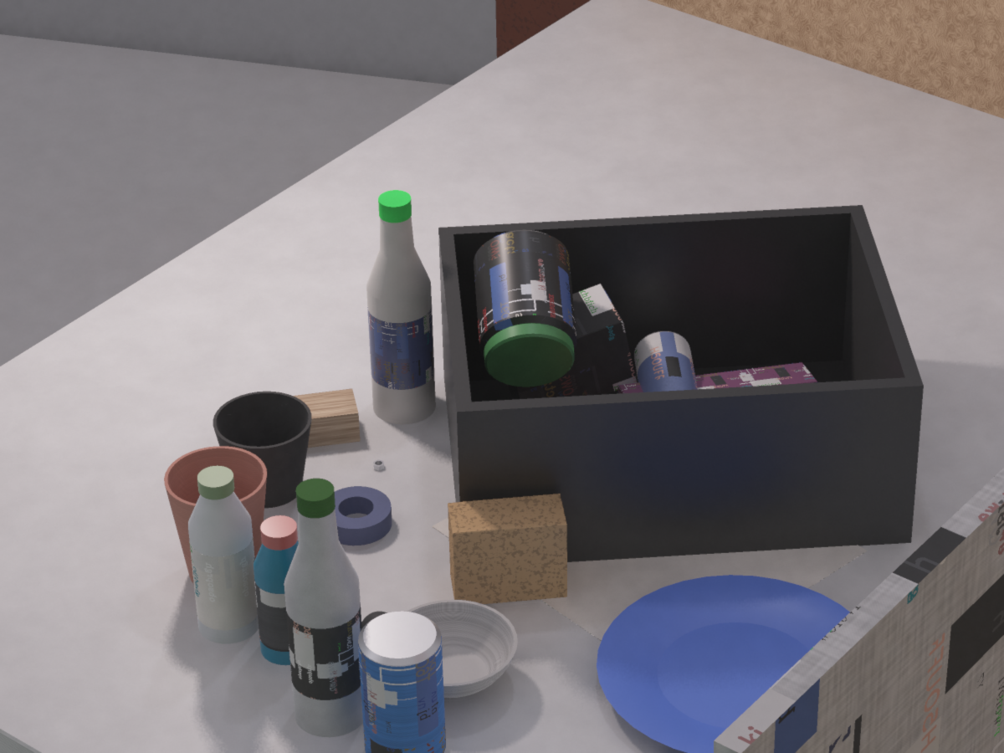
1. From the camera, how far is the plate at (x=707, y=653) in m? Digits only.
2.41
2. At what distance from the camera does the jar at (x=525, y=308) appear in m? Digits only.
2.53
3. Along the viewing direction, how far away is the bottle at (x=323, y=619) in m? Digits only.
2.26
